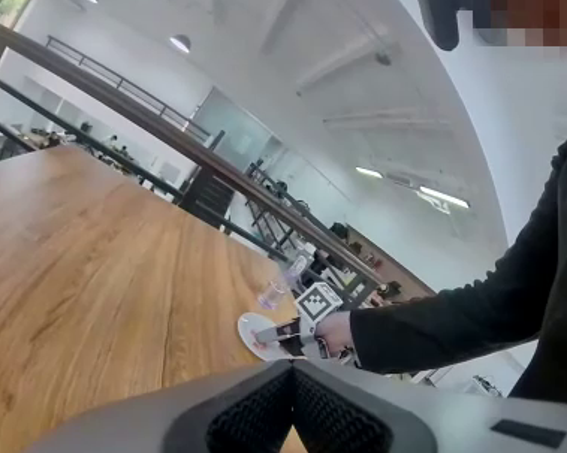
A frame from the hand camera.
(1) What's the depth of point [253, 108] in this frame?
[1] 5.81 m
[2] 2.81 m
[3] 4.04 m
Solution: 1
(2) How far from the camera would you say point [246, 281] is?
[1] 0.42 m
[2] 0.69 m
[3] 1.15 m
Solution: 2
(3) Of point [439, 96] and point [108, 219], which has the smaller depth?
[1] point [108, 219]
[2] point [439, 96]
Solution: 1
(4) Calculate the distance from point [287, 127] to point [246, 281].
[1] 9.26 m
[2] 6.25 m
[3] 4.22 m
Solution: 2
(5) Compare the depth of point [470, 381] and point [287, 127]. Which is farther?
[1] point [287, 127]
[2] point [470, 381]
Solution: 1
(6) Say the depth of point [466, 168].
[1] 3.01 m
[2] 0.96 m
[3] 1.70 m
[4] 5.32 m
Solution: 1
